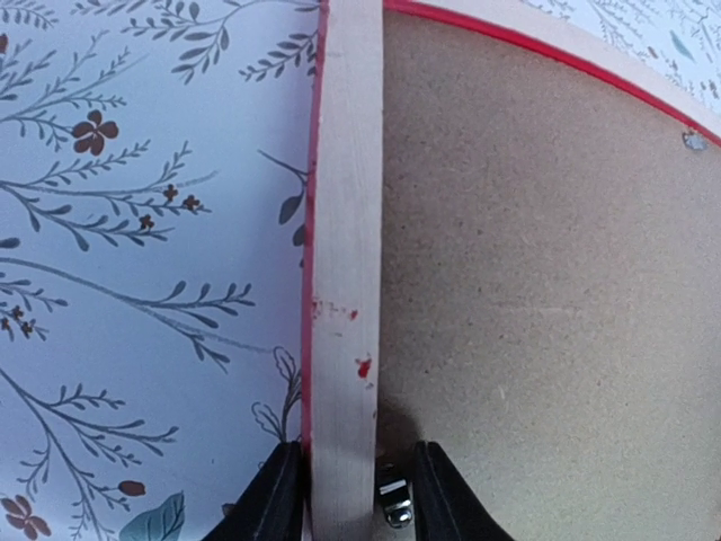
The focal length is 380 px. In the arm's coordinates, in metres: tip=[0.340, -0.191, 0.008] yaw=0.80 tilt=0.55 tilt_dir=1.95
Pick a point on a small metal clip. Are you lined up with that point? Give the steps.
Small metal clip: at (391, 485)
Spot straight below the gripper: (358, 459)
Offset right in the picture ~ 0.008 m
Offset up in the picture ~ -0.009 m
Picture right, in the arm's axes = (cos(yaw), sin(yaw)) = (cos(0.80), sin(0.80)) = (0.697, 0.717)
Picture up, in the arm's axes = (-sin(yaw), cos(yaw)) = (-0.717, 0.697)
Move = offset right * picture right + offset up * picture up = 0.008 * (0.697, 0.717) + (-0.009) * (-0.717, 0.697) = (0.012, -0.001) m
Goal = tip + move = (0.340, -0.191) + (0.012, -0.001) = (0.352, -0.192) m
Length of the move = sqrt(0.012**2 + (-0.001)**2) = 0.012 m
Lined up (within 0.02 m)? 0.012 < 0.02, so yes
